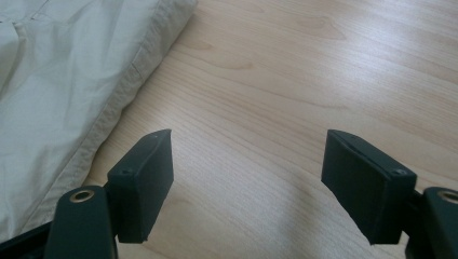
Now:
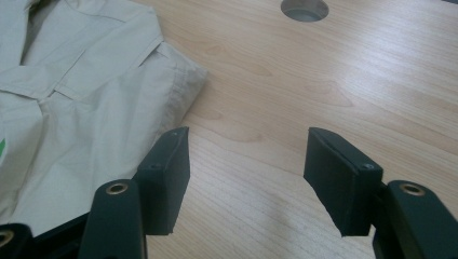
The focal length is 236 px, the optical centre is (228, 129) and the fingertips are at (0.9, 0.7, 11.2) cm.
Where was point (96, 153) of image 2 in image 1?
[75, 59]
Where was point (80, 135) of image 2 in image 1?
[58, 49]
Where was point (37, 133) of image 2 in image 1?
[12, 53]
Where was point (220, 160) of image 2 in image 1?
[210, 85]
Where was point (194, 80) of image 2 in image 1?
[182, 3]
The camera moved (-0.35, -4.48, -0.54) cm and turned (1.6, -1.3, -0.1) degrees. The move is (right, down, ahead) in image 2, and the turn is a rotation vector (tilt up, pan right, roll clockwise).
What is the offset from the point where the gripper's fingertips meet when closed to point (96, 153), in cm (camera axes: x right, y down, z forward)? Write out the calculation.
Same point in image 1: (75, 59)
Lens distortion: small
Corrected for the turn = (75, 59) rotated by (-1.6, 1.3, 0.1) degrees = (84, 67)
Parallax in y = 67 - 153 = -86 px
Pixels from centre = 67 - 129 = -62 px
Depth = (focal length * move down - pixels from centre * move ahead) / parallax = (236 * (-4.48) - (-62) * (-0.54)) / (-86) = (-1057.28 - 33.48) / (-86) = -1090.76 / (-86) = 12.7 cm
Right of the camera = (x - centre x) * depth / focal length = (96 - 228) * 12.7 / 236 = -7.1 cm
Down from the camera = (y - centre y) * depth / focal length = (153 - 129) * 12.7 / 236 = 1.3 cm
From the fingertips = (right, down, depth) - fingertips = (-7.1, 1.3, 12.7) - (0.9, 0.7, 11.2) = (-8.0, 0.6, 1.5) cm
Between the fingers? no
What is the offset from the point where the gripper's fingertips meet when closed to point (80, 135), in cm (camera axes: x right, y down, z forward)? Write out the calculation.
Same point in image 1: (58, 49)
Lens distortion: small
Corrected for the turn = (58, 49) rotated by (-1.6, 1.3, 0.1) degrees = (68, 57)
Parallax in y = 57 - 135 = -78 px
Pixels from centre = 57 - 129 = -72 px
Depth = (focal length * move down - pixels from centre * move ahead) / parallax = (236 * (-4.48) - (-72) * (-0.54)) / (-78) = (-1057.28 - 38.88) / (-78) = -1096.16 / (-78) = 14.1 cm
Right of the camera = (x - centre x) * depth / focal length = (80 - 228) * 14.1 / 236 = -8.8 cm
Down from the camera = (y - centre y) * depth / focal length = (135 - 129) * 14.1 / 236 = 0.4 cm
From the fingertips = (right, down, depth) - fingertips = (-8.8, 0.4, 14.1) - (0.9, 0.7, 11.2) = (-9.7, -0.3, 2.9) cm
Between the fingers? no
